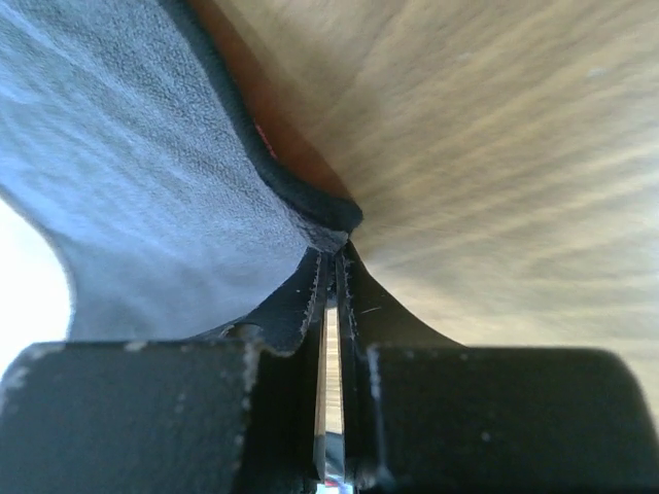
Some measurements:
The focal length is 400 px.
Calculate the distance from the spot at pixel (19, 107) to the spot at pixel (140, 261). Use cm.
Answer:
10.0 cm.
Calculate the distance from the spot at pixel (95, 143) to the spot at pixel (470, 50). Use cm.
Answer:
16.9 cm.
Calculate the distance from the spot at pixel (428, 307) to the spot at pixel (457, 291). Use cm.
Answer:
1.5 cm.
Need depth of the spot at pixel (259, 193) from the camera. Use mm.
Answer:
149 mm.
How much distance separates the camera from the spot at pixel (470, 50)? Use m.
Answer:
0.090 m.
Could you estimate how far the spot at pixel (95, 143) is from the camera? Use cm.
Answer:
18.5 cm.
